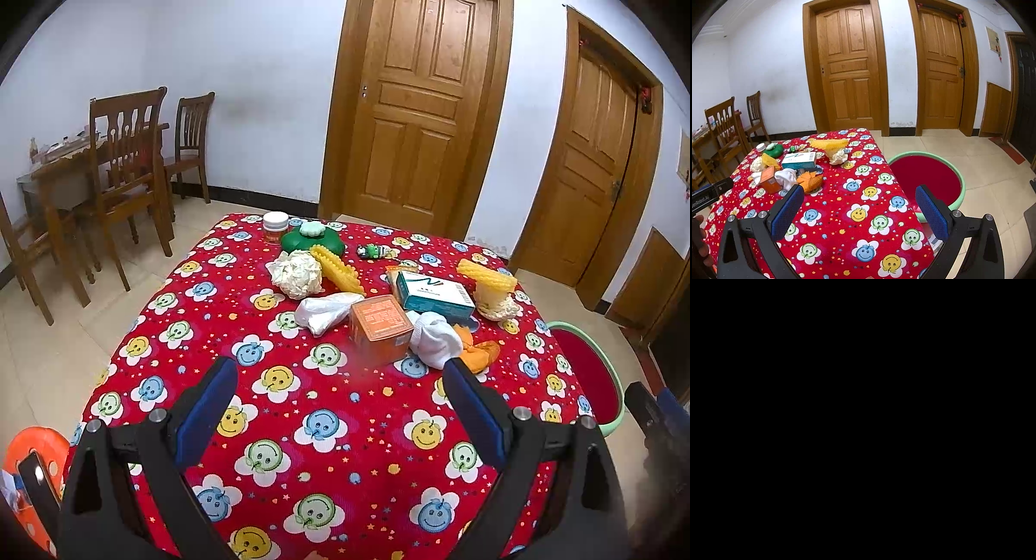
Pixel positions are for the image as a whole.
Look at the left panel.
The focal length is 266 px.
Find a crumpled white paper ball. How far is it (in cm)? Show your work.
Location: (296, 275)
Edge pixels: (272, 283), (320, 266)
Span in the image = √((320 - 272)² + (283 - 266)²) = 51 px
True span ≈ 5.8 cm
Depth = focal length · true span / span in the image = 266 · 5.8 / 51 = 30.3 cm
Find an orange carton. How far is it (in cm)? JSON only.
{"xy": [380, 330], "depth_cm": 22.6}
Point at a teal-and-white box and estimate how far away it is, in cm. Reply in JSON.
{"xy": [433, 293], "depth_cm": 28.1}
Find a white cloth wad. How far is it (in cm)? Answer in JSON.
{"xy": [433, 338], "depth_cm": 21.7}
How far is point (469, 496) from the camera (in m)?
0.140
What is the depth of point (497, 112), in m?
1.038
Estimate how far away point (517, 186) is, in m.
1.234
